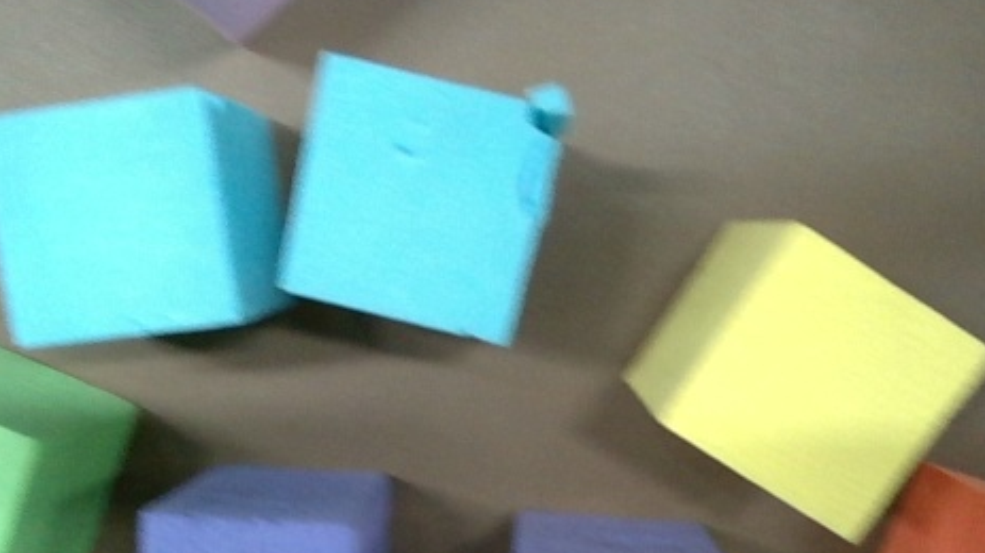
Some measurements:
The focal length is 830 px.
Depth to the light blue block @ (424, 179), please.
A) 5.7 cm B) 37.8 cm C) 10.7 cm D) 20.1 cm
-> D
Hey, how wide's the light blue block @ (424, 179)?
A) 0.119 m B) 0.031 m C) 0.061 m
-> C
